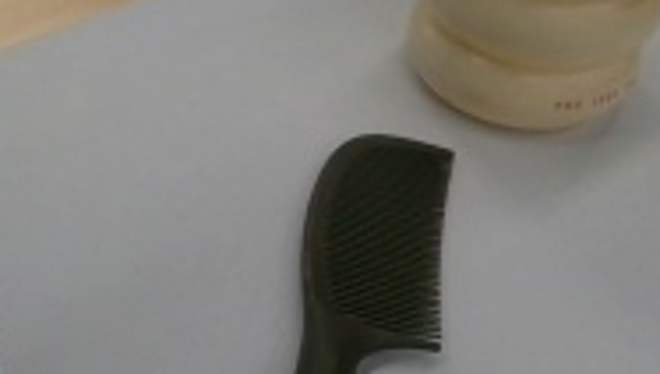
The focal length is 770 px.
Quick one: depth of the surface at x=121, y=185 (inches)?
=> 11.8 in.
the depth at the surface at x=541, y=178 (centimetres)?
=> 32.0 cm.
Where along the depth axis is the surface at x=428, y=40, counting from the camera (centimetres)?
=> 33.8 cm.
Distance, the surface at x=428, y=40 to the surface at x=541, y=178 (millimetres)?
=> 76 mm.
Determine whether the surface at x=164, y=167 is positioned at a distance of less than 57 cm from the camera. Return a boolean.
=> True
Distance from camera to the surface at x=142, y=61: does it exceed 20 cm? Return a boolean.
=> True
